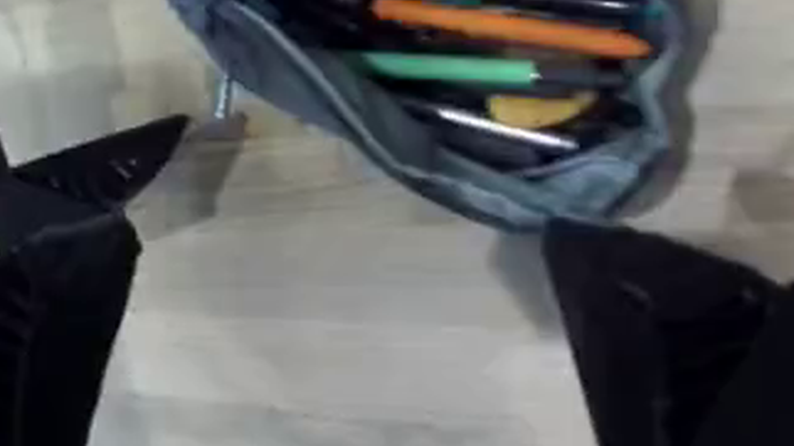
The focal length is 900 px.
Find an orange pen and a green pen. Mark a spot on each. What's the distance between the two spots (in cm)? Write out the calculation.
Orange pen: at (489, 25), depth ~ 36.4 cm
Green pen: at (435, 67), depth ~ 37.1 cm
Difference across the image ~ 2.7 cm
Depth difference = 37.1 - 36.4 = 0.7 cm
Total distance = sqrt(difference across the image**2 + depth difference**2) = sqrt(2.7**2 + 0.7**2) = 2.8 cm
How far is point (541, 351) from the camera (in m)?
0.389
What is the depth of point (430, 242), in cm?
41.5
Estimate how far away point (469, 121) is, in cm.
37.4
